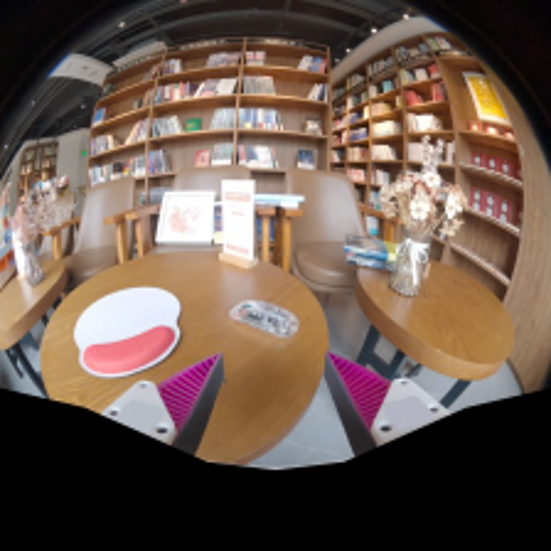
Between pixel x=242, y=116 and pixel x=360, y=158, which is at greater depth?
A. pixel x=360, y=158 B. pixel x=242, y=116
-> A
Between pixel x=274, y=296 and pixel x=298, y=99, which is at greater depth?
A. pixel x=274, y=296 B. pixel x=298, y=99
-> B
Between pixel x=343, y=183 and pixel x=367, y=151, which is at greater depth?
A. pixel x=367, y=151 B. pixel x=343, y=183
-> A
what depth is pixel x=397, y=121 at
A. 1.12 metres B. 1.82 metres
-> B
